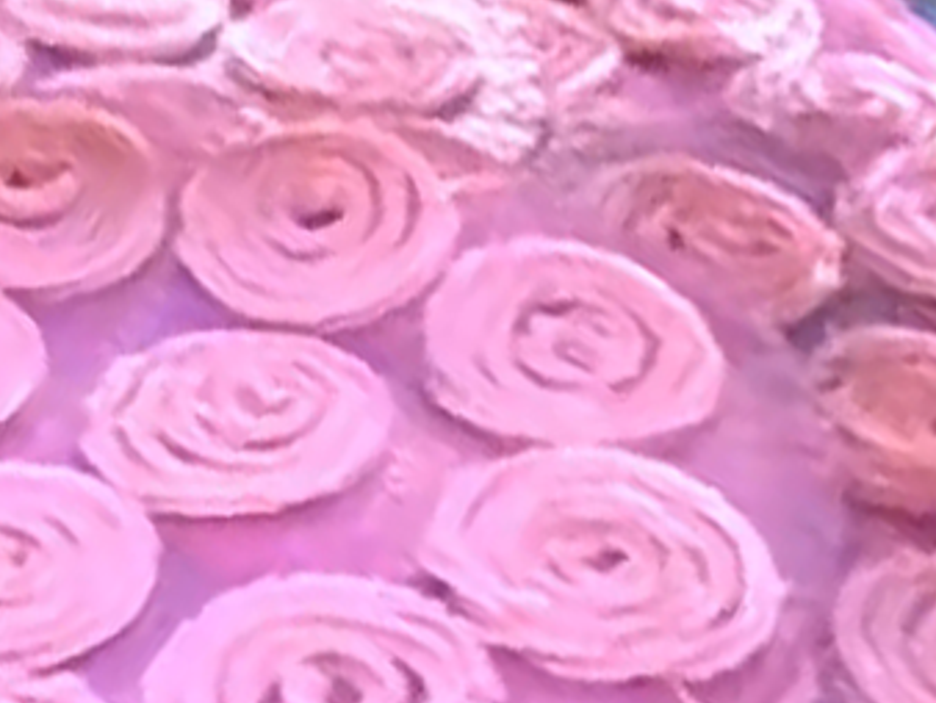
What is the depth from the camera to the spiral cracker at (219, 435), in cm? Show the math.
Edges: (85, 423), (392, 423)
Real span across the view: about 8.1 cm
Span in the image = 392 - 85 = 307 px
Focal length: about 2200 px
Depth = focal length * real span / span in the image = 2200 * 8.1 / 307 = 58.0 cm
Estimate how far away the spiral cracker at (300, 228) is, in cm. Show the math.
Edges: (178, 226), (460, 226)
Real span across the view: about 8.3 cm
Span in the image = 460 - 178 = 282 px
Depth = focal length * real span / span in the image = 2200 * 8.3 / 282 = 64.8 cm
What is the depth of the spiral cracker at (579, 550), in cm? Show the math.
Edges: (421, 564), (776, 564)
Real span across the view: about 8.6 cm
Span in the image = 776 - 421 = 355 px
Depth = focal length * real span / span in the image = 2200 * 8.6 / 355 = 53.3 cm
